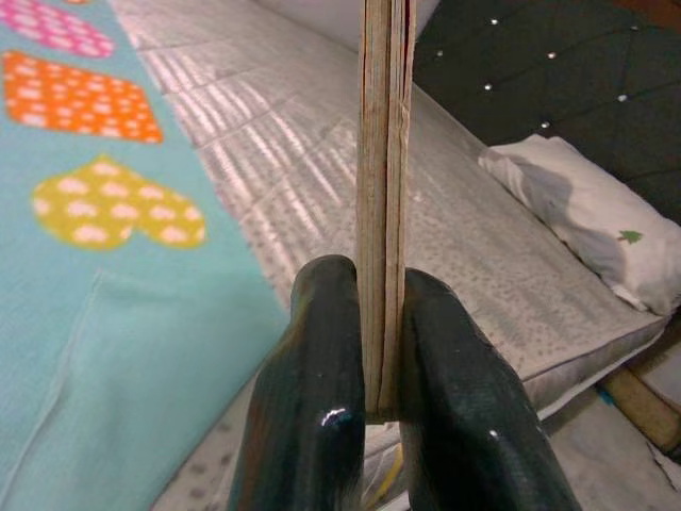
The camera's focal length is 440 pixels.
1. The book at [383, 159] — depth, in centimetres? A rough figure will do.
8 centimetres
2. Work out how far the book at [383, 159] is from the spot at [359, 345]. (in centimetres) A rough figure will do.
3 centimetres
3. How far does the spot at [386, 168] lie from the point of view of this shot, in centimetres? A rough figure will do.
8 centimetres
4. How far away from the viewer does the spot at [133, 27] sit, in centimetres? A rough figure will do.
66 centimetres
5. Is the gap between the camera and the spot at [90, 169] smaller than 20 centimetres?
no
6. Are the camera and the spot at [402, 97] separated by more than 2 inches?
yes
